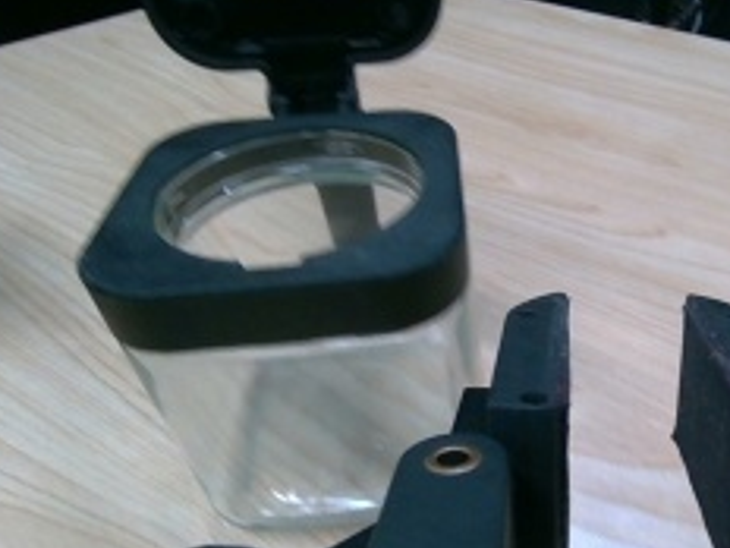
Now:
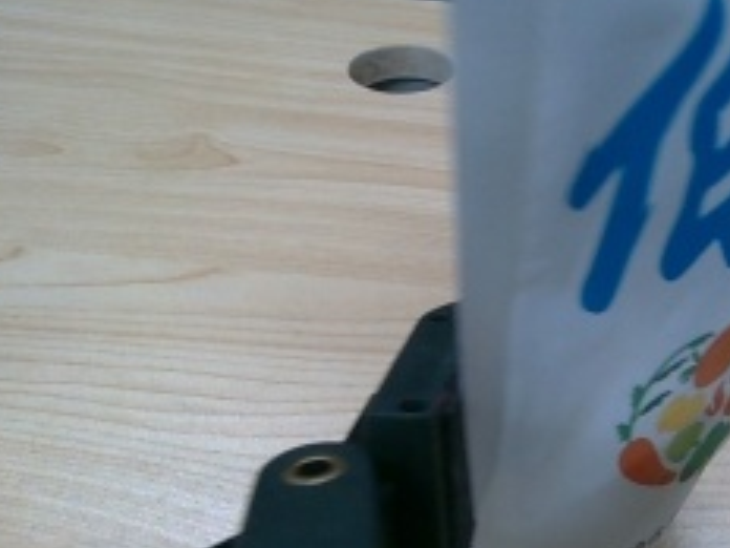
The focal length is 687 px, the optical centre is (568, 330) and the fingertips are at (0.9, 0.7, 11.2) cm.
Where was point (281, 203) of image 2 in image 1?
out of view
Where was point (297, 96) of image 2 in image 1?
out of view
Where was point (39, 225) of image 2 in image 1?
[674, 216]
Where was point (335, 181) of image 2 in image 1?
out of view
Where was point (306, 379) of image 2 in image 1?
out of view
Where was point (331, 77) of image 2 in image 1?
out of view
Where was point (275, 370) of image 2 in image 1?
out of view
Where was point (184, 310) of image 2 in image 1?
out of view
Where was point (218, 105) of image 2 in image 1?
out of view
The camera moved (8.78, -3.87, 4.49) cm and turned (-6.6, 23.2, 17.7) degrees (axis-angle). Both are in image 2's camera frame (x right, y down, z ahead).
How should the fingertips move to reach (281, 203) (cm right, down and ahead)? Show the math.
In image 1: out of view, so can't triangulate
Estimated depth ~ 25.0 cm
Right of the camera = (x - centre x) * depth / focal length = (281 - 568) * 25.0 / 687 = -10.4 cm
Down from the camera = (y - centre y) * depth / focal length = (203 - 330) * 25.0 / 687 = -4.6 cm
Offset = (right, down, depth) - fingertips = (-10.4, -4.6, 25.0) - (0.9, 0.7, 11.2) = (-11.3, -5.3, 13.8) cm
Between the fingers? no
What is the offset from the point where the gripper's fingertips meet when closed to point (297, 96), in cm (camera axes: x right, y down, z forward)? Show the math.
In image 1: out of view, so can't triangulate
Estimated depth ~ 30.3 cm
Right of the camera = (x - centre x) * depth / focal length = (297 - 568) * 30.3 / 687 = -12.0 cm
Down from the camera = (y - centre y) * depth / focal length = (96 - 330) * 30.3 / 687 = -10.3 cm
Offset = (right, down, depth) - fingertips = (-12.0, -10.3, 30.3) - (0.9, 0.7, 11.2) = (-12.9, -11.0, 19.1) cm
Between the fingers? no
